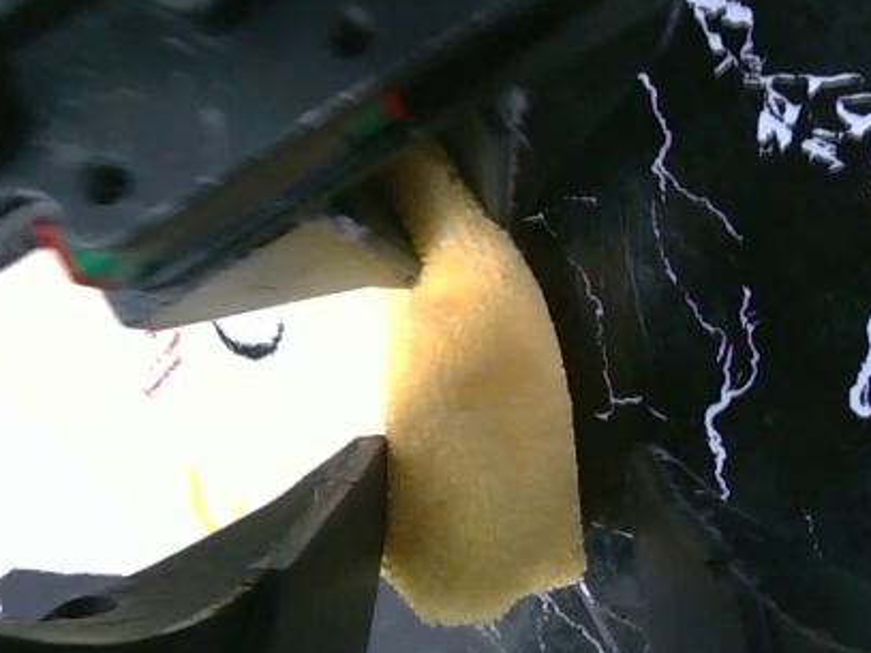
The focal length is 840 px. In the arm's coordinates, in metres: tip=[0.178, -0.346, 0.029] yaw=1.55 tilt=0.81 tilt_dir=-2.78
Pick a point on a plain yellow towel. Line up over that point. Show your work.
Plain yellow towel: pixel (484, 525)
Where the gripper would land: (508, 469)
Offset right in the image ≈ 0.002 m
Offset up in the image ≈ -0.005 m
Image right, in the arm's axes = (cos(yaw), sin(yaw)) = (cos(1.55), sin(1.55)) = (0.021, 1.000)
Image up, in the arm's axes = (-sin(yaw), cos(yaw)) = (-1.000, 0.021)
Move = offset right × image right + offset up × image up = 0.002 × (0.021, 1.000) + (-0.005) × (-1.000, 0.021) = (0.005, 0.002) m
New position = tip + move = (0.178, -0.346) + (0.005, 0.002) = (0.183, -0.344) m
Length of the move = √(0.005² + 0.002²) = 0.005 m
Lined up before moving (within 0.02 m)? 0.005 < 0.02, so yes
